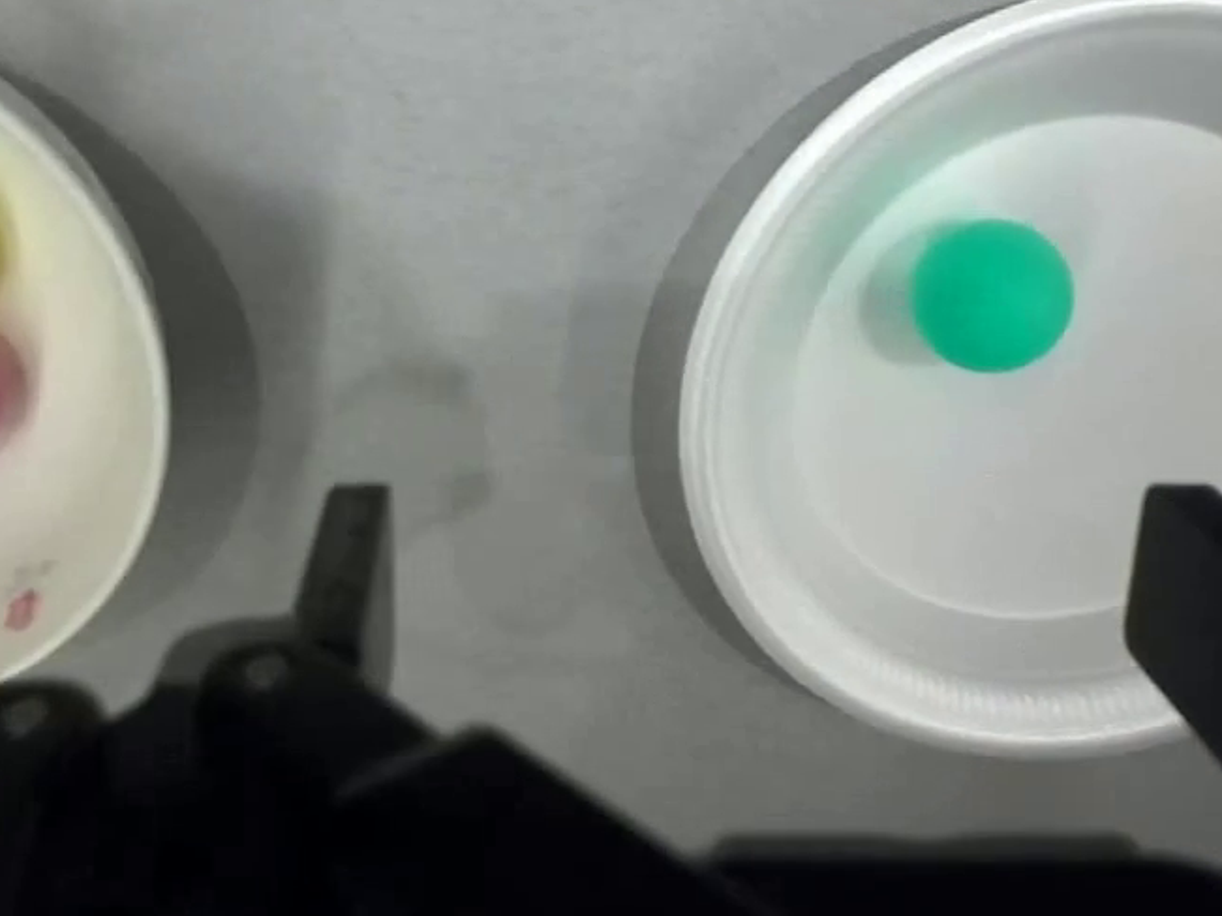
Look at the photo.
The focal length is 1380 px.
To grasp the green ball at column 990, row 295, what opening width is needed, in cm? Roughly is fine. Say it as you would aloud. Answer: Four centimetres
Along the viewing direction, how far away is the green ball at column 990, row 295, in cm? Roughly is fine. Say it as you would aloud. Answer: Thirty-five centimetres
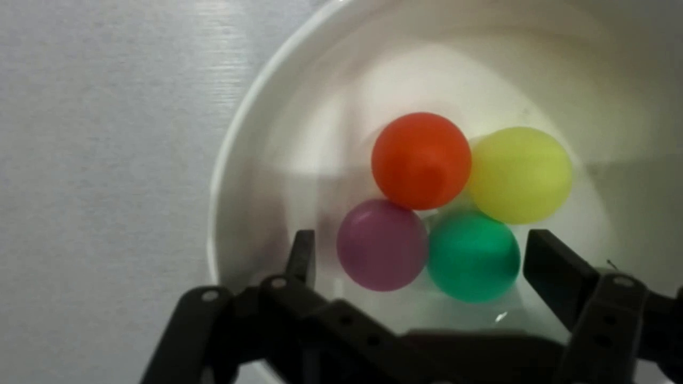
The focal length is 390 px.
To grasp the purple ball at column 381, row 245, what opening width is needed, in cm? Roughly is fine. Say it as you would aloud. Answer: Four centimetres
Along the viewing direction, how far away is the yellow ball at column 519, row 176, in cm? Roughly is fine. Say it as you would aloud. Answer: Fifteen centimetres
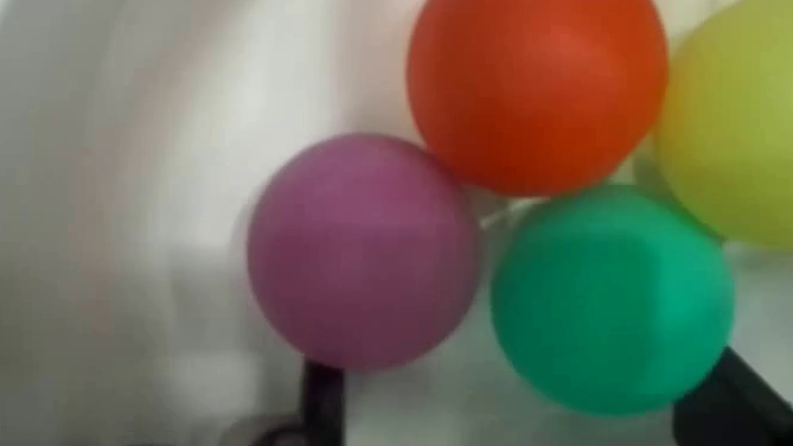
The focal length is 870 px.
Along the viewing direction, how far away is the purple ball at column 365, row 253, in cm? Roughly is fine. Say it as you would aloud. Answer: Thirteen centimetres
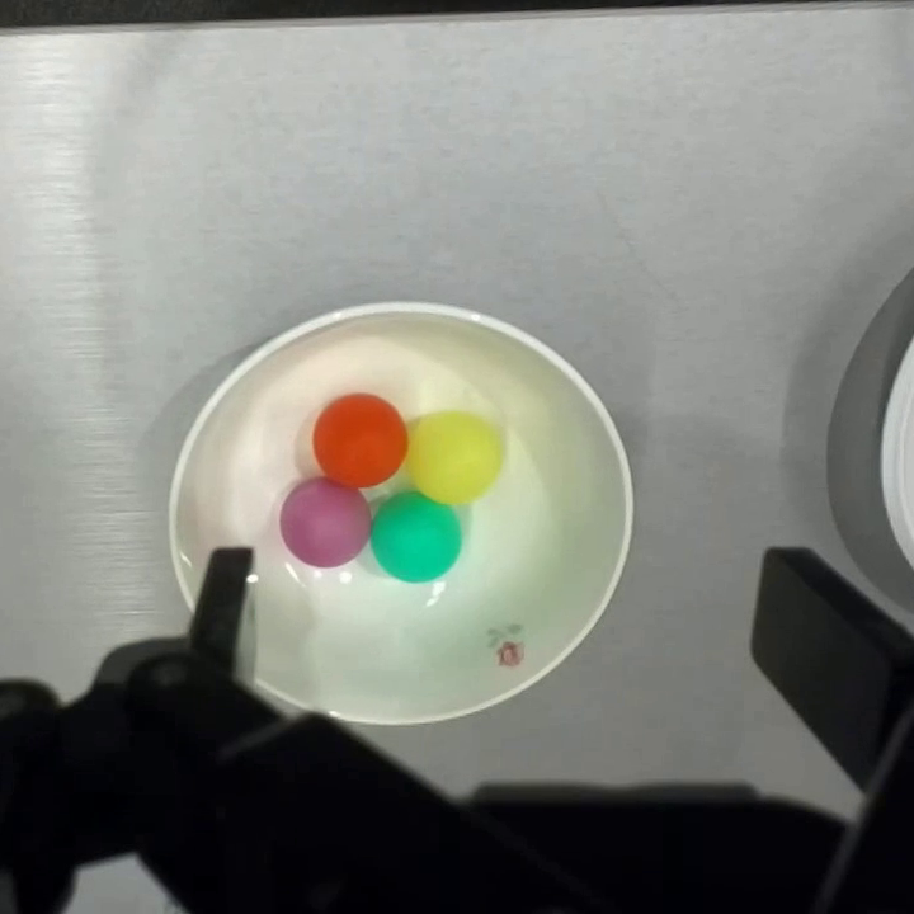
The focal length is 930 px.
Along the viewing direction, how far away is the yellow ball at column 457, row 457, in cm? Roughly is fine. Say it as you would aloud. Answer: Thirty-eight centimetres
